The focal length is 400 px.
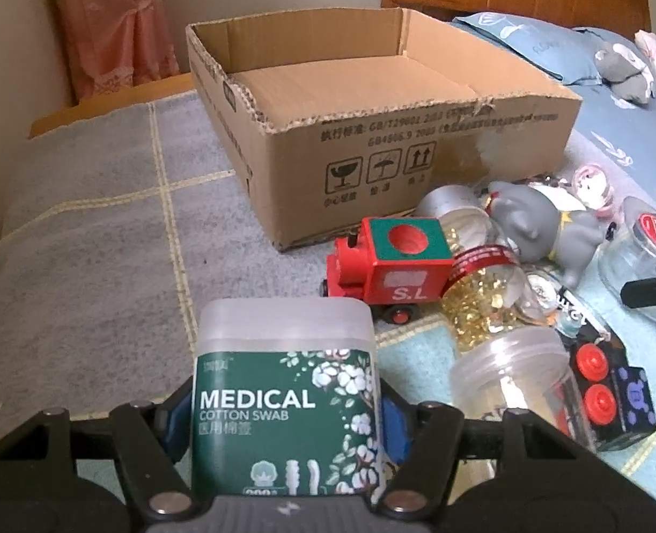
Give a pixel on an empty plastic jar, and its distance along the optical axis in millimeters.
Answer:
[518, 375], 132 millimeters

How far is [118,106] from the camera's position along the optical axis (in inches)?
12.98

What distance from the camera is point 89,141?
0.284 m

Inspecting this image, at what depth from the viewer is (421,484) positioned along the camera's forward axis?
0.061 meters

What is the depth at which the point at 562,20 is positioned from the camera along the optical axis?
3.852ft

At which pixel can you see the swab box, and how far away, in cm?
[285, 397], 11.0 cm

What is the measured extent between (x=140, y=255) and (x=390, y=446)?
17.0 centimetres

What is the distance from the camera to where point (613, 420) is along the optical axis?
13.5 cm

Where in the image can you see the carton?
(378, 107)

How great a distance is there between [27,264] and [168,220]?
0.096 meters

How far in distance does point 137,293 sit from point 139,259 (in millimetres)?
24

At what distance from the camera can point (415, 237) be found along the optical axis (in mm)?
168

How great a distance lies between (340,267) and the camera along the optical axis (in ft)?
0.539

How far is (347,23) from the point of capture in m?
0.370

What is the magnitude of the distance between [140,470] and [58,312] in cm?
15.7

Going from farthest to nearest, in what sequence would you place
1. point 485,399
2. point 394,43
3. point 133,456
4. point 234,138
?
1. point 394,43
2. point 234,138
3. point 485,399
4. point 133,456

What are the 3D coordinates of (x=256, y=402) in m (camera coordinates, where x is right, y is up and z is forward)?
(-0.020, -0.039, 0.108)

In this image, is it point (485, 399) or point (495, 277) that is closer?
point (485, 399)

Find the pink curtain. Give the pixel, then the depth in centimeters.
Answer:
(105,11), 60.7 centimeters

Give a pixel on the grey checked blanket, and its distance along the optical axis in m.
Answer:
[94,231], 0.217 m

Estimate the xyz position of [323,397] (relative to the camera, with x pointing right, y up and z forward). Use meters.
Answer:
(-0.001, -0.038, 0.111)

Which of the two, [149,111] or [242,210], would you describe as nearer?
[242,210]
